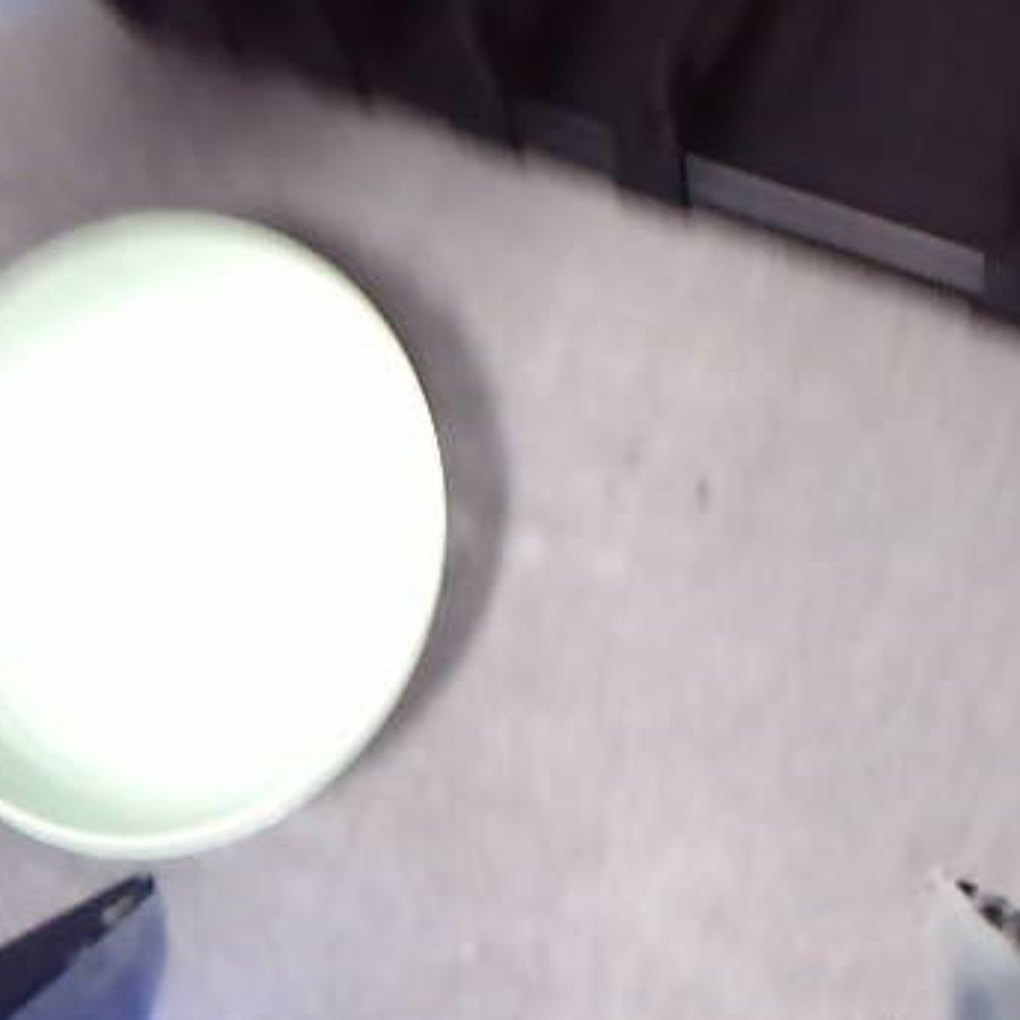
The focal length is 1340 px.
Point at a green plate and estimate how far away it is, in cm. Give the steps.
Pixel: (156, 524)
Edge pixels: (157, 212), (157, 857)
Span in the image = 857 - 212 = 645 px
Actual span ≈ 21.6 cm
Depth = focal length * actual span / span in the image = 1340 * 21.6 / 645 = 44.9 cm
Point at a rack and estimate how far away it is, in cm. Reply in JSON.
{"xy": [938, 96], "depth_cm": 38.7}
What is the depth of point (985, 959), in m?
0.121
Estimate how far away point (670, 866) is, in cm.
39.4
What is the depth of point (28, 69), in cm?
47.7
